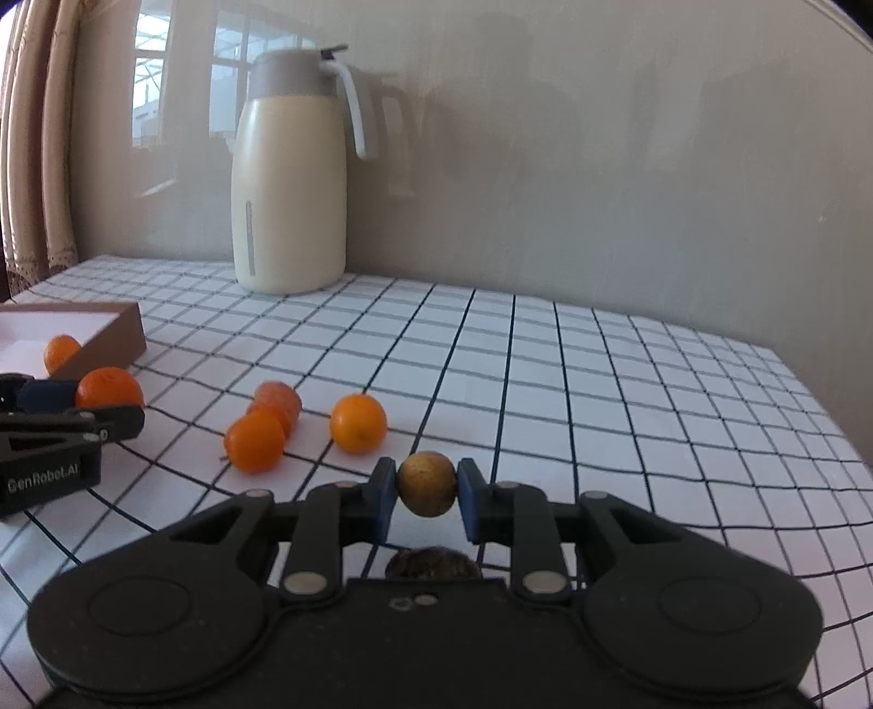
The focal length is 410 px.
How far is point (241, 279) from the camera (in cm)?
42.2
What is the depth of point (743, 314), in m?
0.415
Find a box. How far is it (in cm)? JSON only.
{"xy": [107, 331], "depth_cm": 24.2}
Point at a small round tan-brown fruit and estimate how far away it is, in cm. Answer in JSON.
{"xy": [425, 476], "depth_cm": 13.2}
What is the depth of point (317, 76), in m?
0.321
